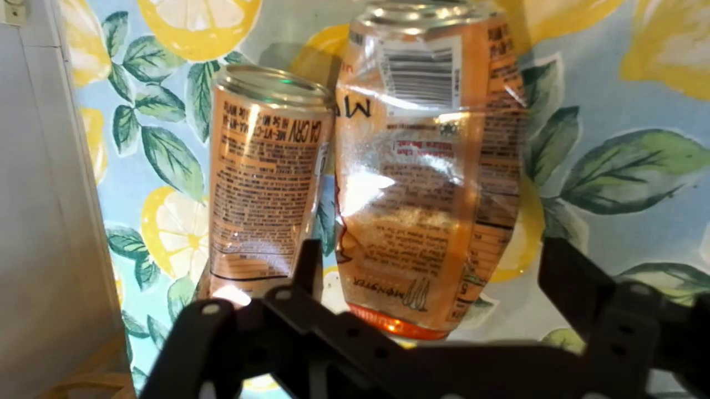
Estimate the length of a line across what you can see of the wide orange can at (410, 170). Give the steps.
Actual size ≈ 8.0 cm
Opposite edges: (335, 170), (521, 170)
Size in the image = 521 − 335 = 186 px
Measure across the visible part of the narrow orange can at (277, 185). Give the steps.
Actual size ≈ 4.9 cm
Opposite edges: (209, 180), (318, 188)
Size in the image = √((318 − 209)² + (188 − 180)²) = 109 px
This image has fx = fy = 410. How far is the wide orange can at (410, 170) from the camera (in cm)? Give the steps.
Depth = focal length × actual size / size in the image = 410 × 8.0 / 186 = 17.6 cm
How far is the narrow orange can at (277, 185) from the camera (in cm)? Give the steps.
Depth = focal length × actual size / size in the image = 410 × 4.9 / 109 = 18.4 cm
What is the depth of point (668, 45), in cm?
15.9
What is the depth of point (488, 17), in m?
0.136
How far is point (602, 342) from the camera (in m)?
0.087
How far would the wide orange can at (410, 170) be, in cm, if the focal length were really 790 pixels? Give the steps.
Depth = focal length × actual size / size in the image = 790 × 8.0 / 186 = 34.0 cm
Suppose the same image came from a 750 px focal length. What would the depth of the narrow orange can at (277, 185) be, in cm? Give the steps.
Depth = focal length × actual size / size in the image = 750 × 4.9 / 109 = 33.7 cm
